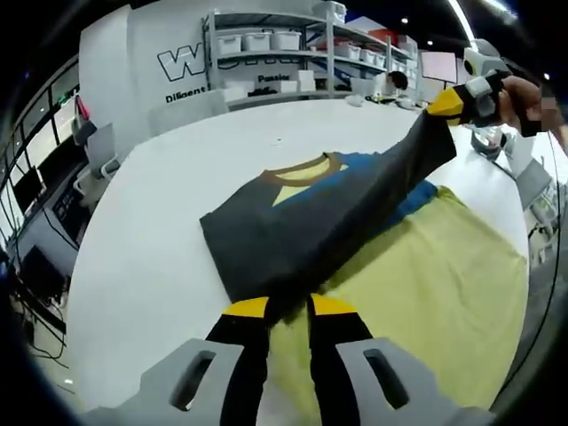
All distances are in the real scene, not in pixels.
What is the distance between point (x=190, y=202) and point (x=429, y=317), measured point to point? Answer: Approximately 12.5 inches.
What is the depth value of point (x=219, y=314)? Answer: Depth: 5.2 inches.
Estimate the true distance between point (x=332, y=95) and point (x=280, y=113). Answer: Roughly 81.2 inches.
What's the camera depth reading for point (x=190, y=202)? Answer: About 9.9 inches.
